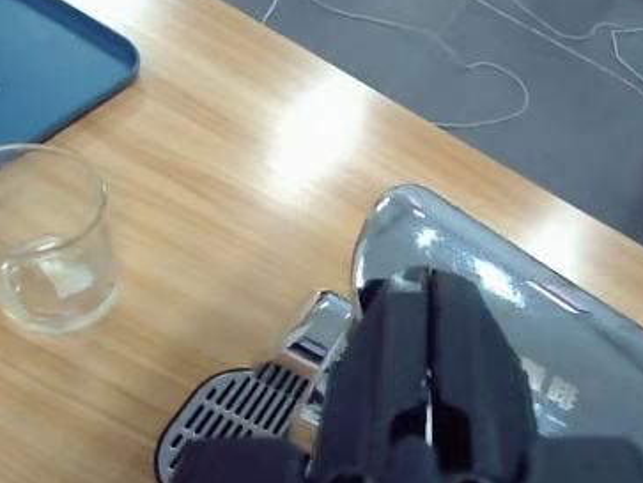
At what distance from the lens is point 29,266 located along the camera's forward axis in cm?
27.7

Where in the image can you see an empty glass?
(27, 237)

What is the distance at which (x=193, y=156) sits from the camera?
440 mm

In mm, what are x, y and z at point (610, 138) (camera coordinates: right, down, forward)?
(1098, -401, 1935)

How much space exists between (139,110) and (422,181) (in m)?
0.236

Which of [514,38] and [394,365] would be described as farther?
[514,38]

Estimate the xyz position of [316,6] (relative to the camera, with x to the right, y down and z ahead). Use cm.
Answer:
(-0.7, -80.9, 198.2)

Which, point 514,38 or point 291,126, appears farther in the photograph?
point 514,38

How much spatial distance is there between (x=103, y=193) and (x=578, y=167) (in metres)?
1.817

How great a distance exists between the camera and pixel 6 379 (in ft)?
1.026

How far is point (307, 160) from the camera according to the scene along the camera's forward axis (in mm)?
463

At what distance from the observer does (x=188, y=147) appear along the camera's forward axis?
1.458ft

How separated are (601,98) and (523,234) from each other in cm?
196.9

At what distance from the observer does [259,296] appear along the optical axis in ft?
1.231

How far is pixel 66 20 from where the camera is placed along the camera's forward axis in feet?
1.623

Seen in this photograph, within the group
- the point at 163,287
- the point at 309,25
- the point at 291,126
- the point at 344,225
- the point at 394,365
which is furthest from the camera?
the point at 309,25

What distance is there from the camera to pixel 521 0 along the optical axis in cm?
239.6

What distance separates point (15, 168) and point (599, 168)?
1.899 m
